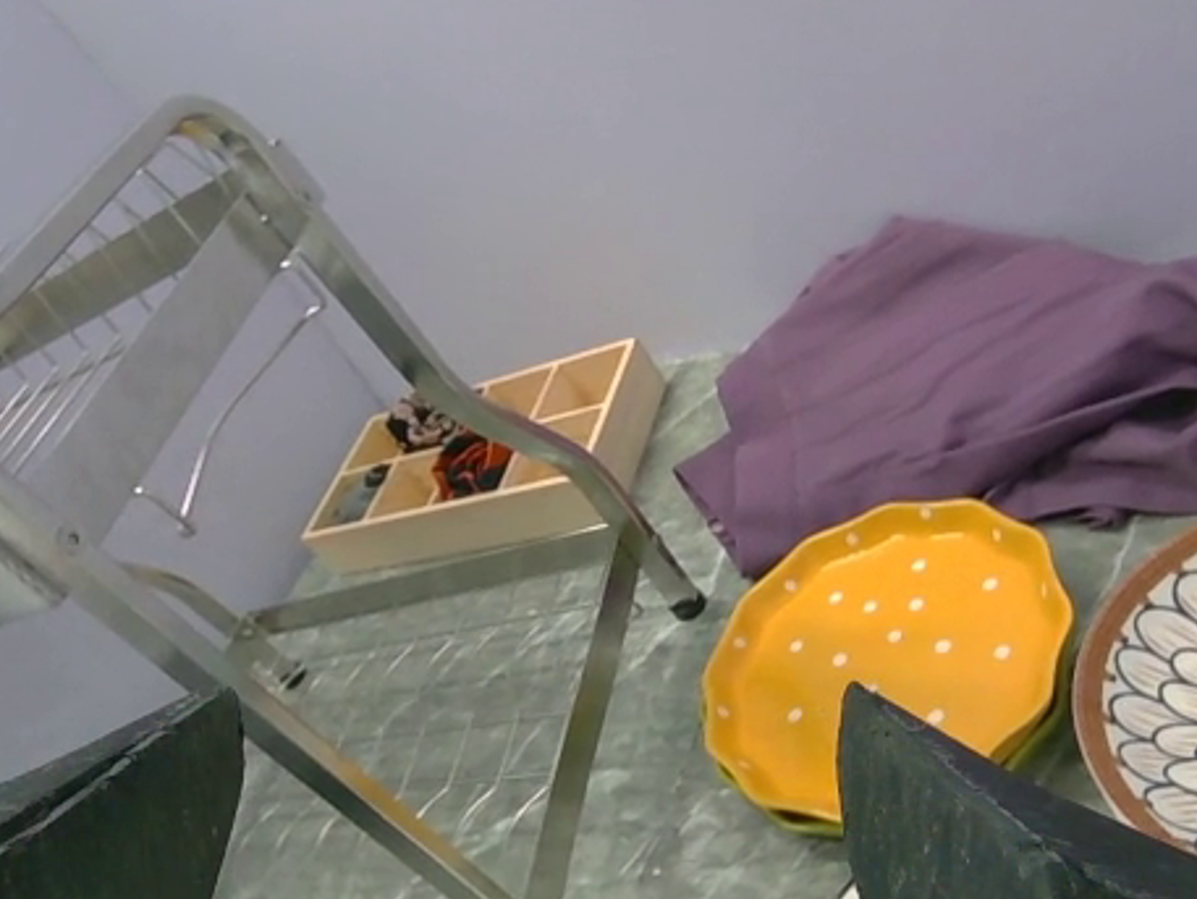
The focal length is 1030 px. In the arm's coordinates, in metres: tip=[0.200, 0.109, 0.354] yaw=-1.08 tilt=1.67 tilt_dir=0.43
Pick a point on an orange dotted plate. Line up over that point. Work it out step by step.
Orange dotted plate: pixel (936, 604)
Where the gripper would land: below the picture
Gap right in the picture ≈ 0.025 m
Gap up in the picture ≈ 0.286 m
Picture right, in the arm's axes = (cos(yaw), sin(yaw)) = (cos(-1.08), sin(-1.08)) = (0.471, -0.882)
Picture up, in the arm's axes = (-sin(yaw), cos(yaw)) = (0.882, 0.471)
Move = gap right · picture right + gap up · picture up = 0.025 · (0.471, -0.882) + 0.286 · (0.882, 0.471) = (0.264, 0.113) m
Goal = tip + move = (0.200, 0.109) + (0.264, 0.113) = (0.464, 0.222) m
Distance to move = √(0.264² + 0.113²) = 0.287 m
Already lined up (within 0.02 m)? 0.287 ≥ 0.02, so no
